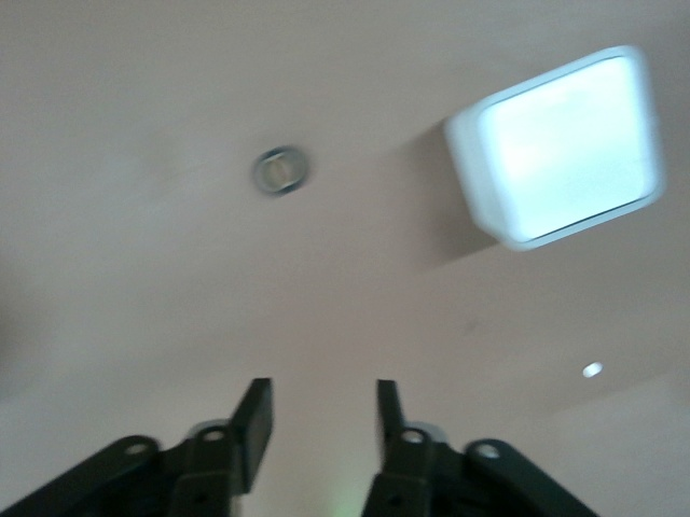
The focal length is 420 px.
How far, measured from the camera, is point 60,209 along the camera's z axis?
1.627 feet

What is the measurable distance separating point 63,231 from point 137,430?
28.8cm

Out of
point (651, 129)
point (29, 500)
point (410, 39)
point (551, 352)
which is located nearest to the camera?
point (29, 500)

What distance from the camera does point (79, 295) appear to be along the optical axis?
0.525 m

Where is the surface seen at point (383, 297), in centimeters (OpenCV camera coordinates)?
(4.4, 4.4, 53.4)

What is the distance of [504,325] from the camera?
0.549m

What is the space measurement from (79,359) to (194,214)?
0.257m

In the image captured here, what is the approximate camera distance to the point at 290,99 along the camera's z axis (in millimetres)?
468

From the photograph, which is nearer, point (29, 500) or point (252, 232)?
point (29, 500)

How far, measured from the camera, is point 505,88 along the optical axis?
46.9 centimetres

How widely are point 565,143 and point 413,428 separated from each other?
0.346 m

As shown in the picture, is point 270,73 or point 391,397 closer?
point 391,397

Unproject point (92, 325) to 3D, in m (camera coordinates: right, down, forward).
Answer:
(-0.331, 0.081, 0.536)

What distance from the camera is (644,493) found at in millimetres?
628

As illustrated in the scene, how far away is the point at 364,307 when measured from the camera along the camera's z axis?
53.7cm

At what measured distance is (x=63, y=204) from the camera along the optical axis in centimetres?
49.4

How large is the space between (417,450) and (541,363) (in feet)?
1.715
